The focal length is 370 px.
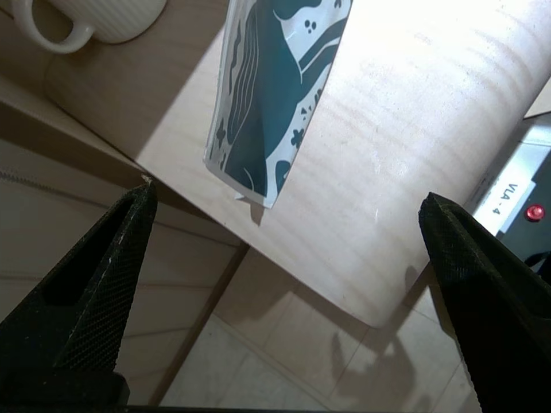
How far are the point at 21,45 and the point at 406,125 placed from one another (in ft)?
1.07

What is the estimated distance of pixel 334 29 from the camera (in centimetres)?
24.8

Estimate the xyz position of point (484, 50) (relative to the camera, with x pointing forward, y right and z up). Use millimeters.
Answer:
(224, 122, 91)

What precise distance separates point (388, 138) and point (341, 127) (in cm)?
3.0

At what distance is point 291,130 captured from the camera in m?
0.25

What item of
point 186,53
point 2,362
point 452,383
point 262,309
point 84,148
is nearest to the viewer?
point 2,362

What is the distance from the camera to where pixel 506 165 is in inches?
26.88

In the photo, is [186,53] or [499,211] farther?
[499,211]

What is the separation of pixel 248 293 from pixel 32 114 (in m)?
0.91

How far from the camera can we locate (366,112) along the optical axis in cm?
23.6

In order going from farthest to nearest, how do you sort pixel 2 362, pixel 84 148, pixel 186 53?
pixel 186 53, pixel 84 148, pixel 2 362

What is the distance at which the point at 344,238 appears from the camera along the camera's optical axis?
0.23 meters

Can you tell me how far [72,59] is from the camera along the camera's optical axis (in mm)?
333

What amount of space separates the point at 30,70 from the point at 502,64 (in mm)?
372

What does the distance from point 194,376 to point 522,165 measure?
0.96m

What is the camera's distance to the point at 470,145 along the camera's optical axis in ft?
0.73

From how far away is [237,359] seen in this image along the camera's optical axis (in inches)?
40.39

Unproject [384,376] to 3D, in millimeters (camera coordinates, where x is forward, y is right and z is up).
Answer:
(896, 260, -407)

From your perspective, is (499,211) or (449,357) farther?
(449,357)

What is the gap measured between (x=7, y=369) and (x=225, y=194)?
0.20 meters

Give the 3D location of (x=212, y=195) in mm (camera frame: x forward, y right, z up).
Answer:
(257, -44, 7)

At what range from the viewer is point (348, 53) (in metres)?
0.25
